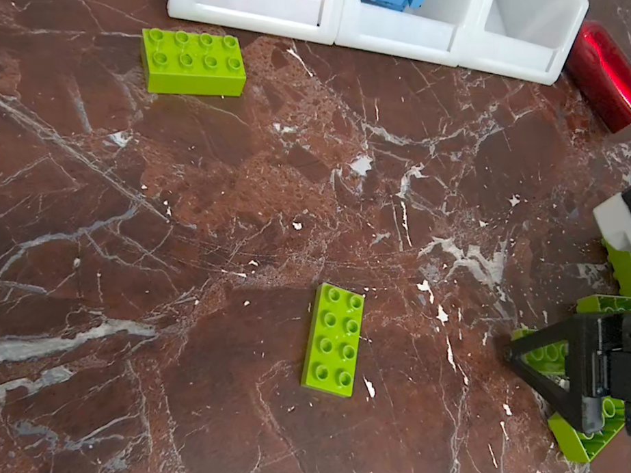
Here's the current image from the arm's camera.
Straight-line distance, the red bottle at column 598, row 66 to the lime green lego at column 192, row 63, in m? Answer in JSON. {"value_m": 0.425}
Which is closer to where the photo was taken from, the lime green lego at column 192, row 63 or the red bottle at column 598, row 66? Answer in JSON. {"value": "lime green lego"}
